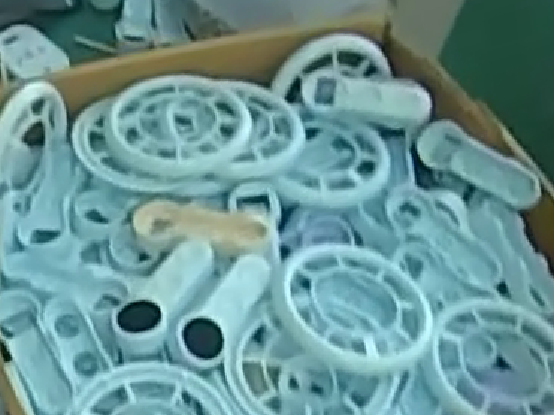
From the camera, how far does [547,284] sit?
41.7 centimetres

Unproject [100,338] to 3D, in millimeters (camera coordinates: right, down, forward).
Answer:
(-61, 46, 370)

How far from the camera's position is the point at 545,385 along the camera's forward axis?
0.388m

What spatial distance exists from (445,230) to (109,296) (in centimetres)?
13.2

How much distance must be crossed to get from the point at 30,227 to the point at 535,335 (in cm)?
18.9

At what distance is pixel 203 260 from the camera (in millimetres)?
384

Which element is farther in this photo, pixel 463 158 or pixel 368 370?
pixel 463 158

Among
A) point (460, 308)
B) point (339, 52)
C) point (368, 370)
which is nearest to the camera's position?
point (368, 370)

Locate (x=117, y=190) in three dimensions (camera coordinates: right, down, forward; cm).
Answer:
(-6.2, -0.7, 41.0)

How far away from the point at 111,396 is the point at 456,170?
168 mm

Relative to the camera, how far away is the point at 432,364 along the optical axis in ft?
1.239

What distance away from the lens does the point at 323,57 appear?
1.468ft

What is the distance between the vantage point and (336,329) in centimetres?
37.0

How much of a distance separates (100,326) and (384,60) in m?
0.169

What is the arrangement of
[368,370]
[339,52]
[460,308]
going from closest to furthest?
1. [368,370]
2. [460,308]
3. [339,52]

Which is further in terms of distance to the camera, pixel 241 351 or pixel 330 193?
pixel 330 193

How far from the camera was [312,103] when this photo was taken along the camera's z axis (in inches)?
17.38

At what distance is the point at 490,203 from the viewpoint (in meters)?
0.425

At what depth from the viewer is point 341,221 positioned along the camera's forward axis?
16.37 inches

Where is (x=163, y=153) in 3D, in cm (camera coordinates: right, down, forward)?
(-4.3, -2.1, 40.6)

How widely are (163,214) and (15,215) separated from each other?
56 mm

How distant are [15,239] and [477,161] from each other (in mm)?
181
